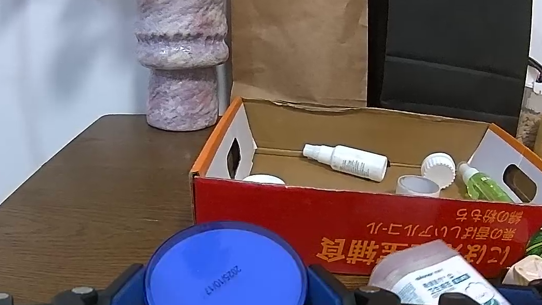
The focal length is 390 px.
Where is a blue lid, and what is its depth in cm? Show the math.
Position in the image: (225, 286)
Edges: (146, 290), (306, 290)
Apparent size = 306 - 146 = 160 px
Real size ≈ 6.0 cm
Depth = focal length * real size / apparent size = 390 * 6.0 / 160 = 14.6 cm
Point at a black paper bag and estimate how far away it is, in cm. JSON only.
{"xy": [450, 2], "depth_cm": 43.8}
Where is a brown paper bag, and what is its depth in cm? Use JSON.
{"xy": [297, 9], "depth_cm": 51.4}
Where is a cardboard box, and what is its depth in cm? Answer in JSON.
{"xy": [343, 223], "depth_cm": 24.4}
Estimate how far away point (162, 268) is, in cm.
14.8
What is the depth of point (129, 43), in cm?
61.2
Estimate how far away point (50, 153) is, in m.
0.710
